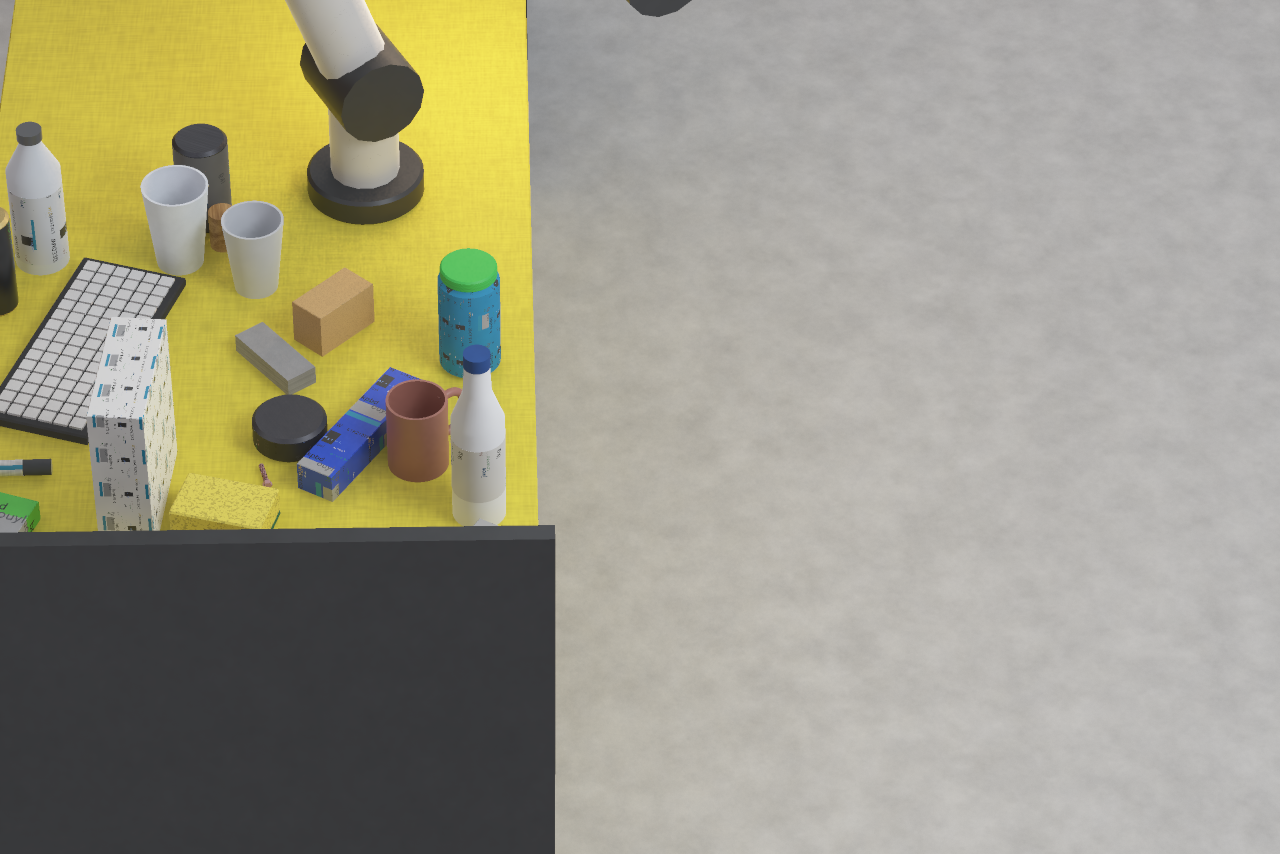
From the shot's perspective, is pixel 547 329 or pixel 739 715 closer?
pixel 739 715

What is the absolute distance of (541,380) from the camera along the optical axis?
5838 mm

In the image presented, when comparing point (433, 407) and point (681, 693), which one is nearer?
point (433, 407)

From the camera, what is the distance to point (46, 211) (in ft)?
15.266

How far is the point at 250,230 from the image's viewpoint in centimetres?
468.5

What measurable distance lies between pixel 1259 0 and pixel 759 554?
63.46 inches

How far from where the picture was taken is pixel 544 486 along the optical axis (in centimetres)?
566.3

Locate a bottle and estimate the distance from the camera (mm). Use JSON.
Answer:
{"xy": [36, 204], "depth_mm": 4642}

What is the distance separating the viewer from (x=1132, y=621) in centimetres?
547.3

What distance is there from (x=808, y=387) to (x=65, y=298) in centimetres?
150.2

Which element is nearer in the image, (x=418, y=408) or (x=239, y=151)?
(x=418, y=408)

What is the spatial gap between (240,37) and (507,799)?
4.638ft

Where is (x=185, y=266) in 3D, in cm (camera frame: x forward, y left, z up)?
(470.7, 54.1, 19.1)

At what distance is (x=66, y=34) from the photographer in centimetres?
507.8

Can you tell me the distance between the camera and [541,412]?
18.976ft

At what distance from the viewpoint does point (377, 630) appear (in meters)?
3.874

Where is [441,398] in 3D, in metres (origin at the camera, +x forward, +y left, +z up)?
(4.432, 0.223, 0.032)

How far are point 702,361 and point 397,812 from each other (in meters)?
1.924
